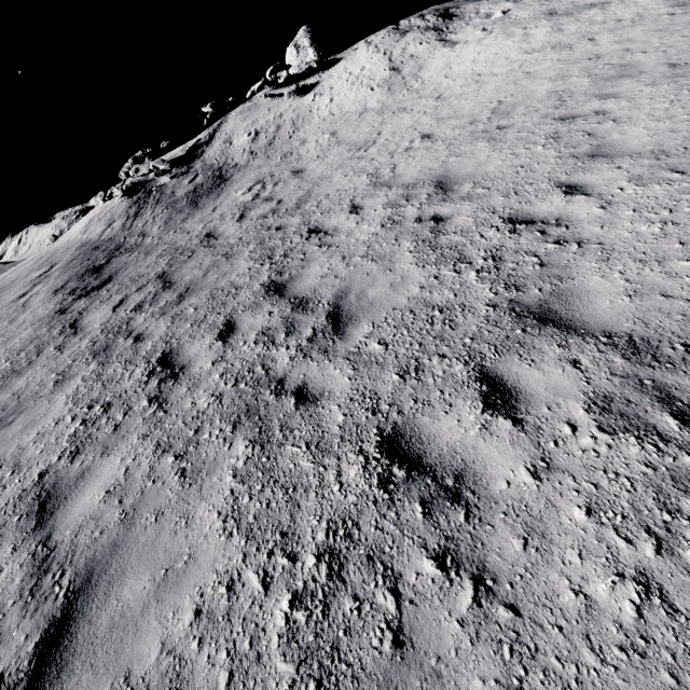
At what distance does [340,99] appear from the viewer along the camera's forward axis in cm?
1619

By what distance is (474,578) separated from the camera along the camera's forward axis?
7.25 feet

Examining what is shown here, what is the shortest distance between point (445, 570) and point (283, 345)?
327 cm

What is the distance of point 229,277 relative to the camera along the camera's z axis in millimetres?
7227

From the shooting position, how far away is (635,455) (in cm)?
245

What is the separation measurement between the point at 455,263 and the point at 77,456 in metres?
5.58

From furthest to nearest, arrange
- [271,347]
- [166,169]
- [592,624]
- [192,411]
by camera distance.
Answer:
1. [166,169]
2. [271,347]
3. [192,411]
4. [592,624]

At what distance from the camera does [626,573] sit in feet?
6.61

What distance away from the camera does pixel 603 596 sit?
197 centimetres

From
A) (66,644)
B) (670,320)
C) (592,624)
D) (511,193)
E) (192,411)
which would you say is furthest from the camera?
(511,193)

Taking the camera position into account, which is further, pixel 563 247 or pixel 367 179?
pixel 367 179

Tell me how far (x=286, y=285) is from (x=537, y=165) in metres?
5.04

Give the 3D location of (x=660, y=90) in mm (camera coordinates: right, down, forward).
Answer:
(6141, -4966, 6719)

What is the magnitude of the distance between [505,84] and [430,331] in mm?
10833

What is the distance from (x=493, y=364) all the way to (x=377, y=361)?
121 centimetres

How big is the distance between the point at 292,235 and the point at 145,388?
15.1 ft

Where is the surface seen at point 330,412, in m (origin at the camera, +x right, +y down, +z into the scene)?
(-0.15, 0.70, 3.60)

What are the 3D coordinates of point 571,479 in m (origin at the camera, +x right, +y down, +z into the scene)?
(1.62, 0.96, 2.46)

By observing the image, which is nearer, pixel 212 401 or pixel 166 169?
pixel 212 401

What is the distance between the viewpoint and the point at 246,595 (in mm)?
2537

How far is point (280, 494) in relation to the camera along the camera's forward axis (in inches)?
121

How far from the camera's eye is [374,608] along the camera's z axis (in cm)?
225

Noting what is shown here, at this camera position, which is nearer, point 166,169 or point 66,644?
point 66,644
